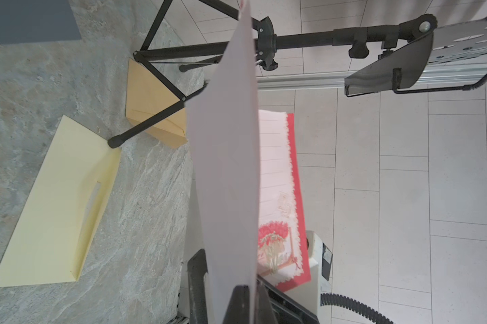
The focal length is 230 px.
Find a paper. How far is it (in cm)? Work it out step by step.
Position in the image: (46, 252)
Endpoints: (26, 200), (95, 229)
Apparent size = √((95 - 26)² + (229 - 200)²) = 75 px
Real size ≈ 10.9 cm
Depth = focal length × real size / apparent size = 230 × 10.9 / 75 = 33.4 cm
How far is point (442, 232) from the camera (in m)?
0.58
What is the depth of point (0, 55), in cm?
26.5
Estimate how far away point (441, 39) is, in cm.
17.1
